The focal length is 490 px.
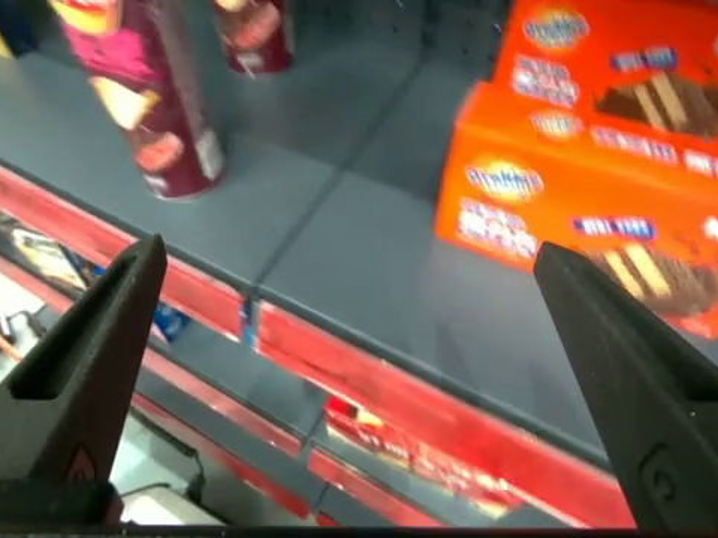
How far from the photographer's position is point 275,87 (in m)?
0.437

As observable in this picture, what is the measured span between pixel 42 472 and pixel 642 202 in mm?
280

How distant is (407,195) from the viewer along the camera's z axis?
14.68 inches

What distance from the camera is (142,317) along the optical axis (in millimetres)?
103

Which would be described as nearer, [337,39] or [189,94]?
[189,94]

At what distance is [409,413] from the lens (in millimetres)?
312

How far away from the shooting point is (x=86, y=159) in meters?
0.396

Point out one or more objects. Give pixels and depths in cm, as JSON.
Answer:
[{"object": "orange boxes", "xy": [621, 223], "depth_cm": 27.9}]

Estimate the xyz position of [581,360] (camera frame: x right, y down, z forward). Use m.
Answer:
(0.046, 0.019, 0.107)

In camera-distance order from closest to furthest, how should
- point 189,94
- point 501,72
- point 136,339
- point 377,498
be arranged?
point 136,339
point 189,94
point 501,72
point 377,498

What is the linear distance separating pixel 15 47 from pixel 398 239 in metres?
0.441

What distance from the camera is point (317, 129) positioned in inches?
16.14

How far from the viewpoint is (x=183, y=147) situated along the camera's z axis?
33.0cm

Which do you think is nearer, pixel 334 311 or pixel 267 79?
pixel 334 311

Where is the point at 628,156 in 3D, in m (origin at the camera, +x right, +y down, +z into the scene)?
(0.134, -0.057, 0.256)

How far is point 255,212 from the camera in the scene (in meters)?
0.362

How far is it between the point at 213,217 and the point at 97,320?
0.919ft

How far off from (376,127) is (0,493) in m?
0.387
